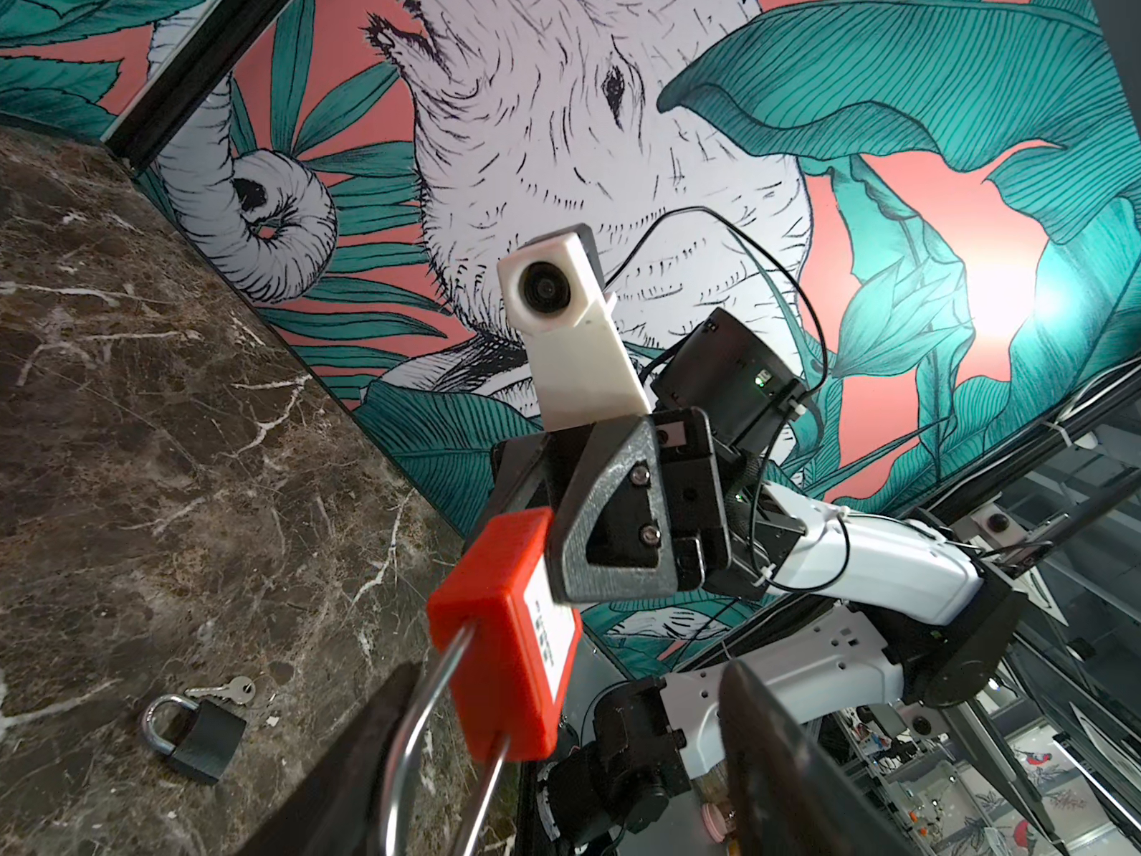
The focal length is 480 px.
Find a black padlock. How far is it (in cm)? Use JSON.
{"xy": [201, 753], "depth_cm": 26.0}
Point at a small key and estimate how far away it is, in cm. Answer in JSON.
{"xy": [239, 690], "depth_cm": 30.4}
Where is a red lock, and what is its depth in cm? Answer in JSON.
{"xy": [512, 674], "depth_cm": 10.2}
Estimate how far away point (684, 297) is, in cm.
63.2
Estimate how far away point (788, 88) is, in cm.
56.6
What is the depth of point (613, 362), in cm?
20.8
